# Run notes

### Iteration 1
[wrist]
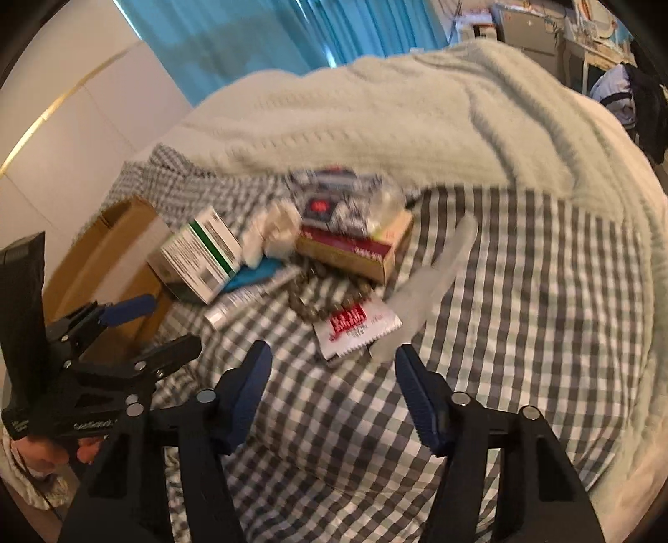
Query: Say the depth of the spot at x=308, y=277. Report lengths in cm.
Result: 26.9 cm
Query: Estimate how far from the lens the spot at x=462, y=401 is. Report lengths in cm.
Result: 7.3 cm
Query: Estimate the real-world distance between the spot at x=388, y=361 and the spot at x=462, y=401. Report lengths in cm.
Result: 13.5 cm
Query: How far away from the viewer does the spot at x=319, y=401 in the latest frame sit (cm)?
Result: 18.3 cm

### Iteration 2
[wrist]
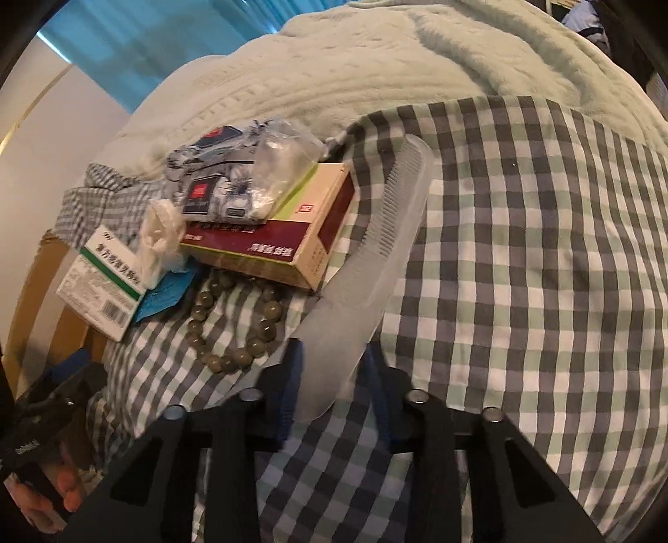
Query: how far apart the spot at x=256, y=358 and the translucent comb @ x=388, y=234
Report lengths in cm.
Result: 10.3 cm
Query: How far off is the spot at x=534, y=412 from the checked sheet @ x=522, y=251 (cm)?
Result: 7.8 cm
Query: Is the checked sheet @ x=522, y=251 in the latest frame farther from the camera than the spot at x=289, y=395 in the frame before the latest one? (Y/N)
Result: N
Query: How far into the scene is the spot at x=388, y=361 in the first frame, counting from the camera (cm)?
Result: 20.5 cm
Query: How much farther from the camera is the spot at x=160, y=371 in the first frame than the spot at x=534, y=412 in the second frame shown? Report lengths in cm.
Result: 4.3 cm
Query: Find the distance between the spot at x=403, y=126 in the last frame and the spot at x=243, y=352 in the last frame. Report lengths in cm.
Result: 16.5 cm
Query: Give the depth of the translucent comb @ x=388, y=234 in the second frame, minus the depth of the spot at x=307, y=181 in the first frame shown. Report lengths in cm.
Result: -12.0 cm
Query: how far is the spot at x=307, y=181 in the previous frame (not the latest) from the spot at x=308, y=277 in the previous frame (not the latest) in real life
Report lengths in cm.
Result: 10.1 cm
